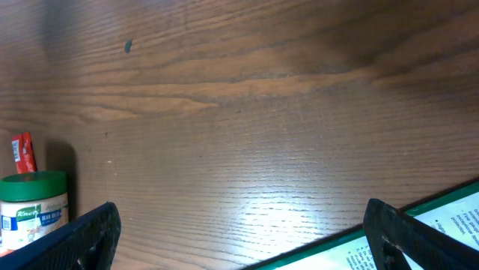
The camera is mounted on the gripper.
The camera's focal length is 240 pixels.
What forward advance puts the fingertips level with the green lid at 40,184?
A: 16.8cm
B: 24.6cm
A: 16.8cm
Relative to my gripper, is the green lid at 40,184 on the left or the right?
A: right
B: left
B: left
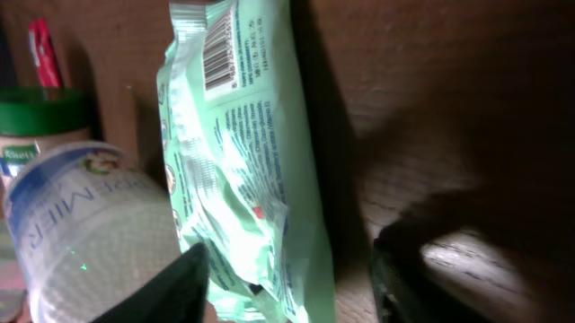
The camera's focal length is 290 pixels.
What forward advance puts the fingertips level with the green lid at 42,111?
A: 13.3cm
B: 52.4cm
C: 33.2cm
D: 21.0cm
A: 13.3cm
Relative to my gripper, is the green lid at 42,111 on the left or the right?
A: left
B: right
A: left
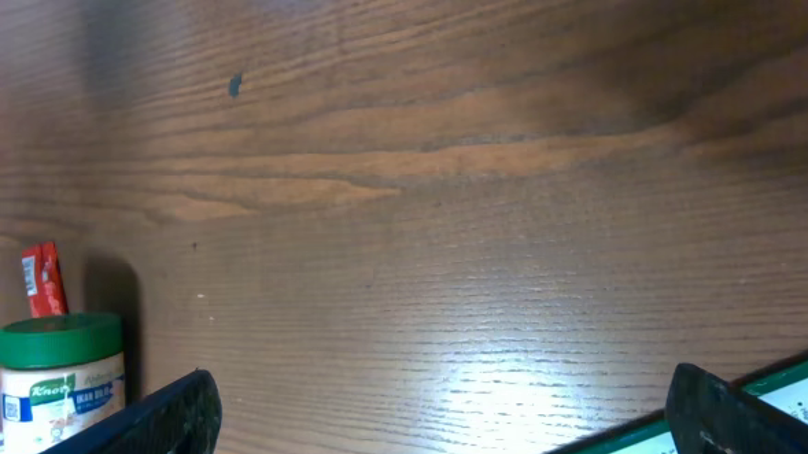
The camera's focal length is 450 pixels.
What forward advance puts the fingertips level with the green lid at 77,338?
A: 10.1cm
B: 16.9cm
C: 6.0cm
B: 16.9cm
Relative to my gripper, is the green lid at 77,338 on the left or the right?
A: right
B: left
B: left
